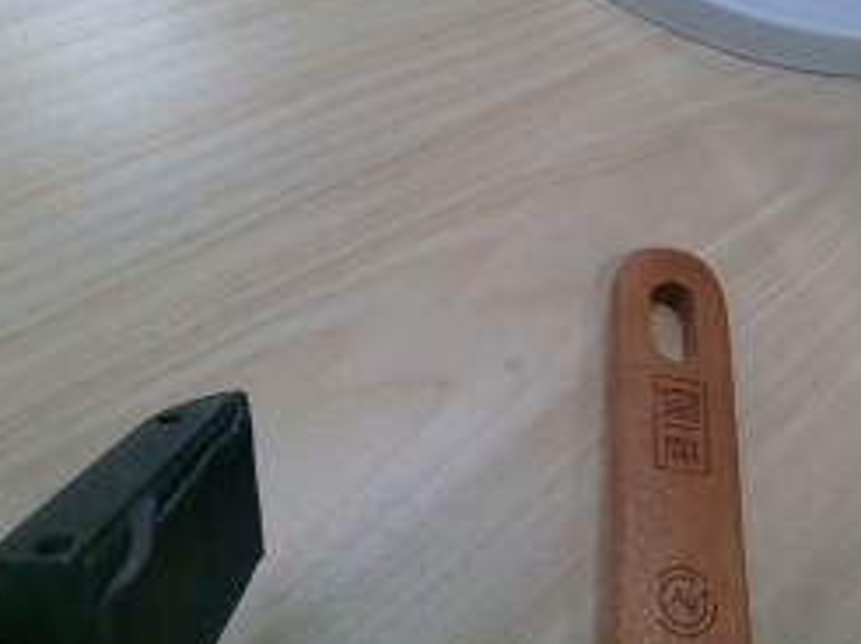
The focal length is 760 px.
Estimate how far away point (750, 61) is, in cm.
21.9
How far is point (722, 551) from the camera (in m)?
0.14
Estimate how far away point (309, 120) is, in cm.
17.8
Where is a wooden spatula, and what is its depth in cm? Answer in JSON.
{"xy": [677, 540], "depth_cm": 13.5}
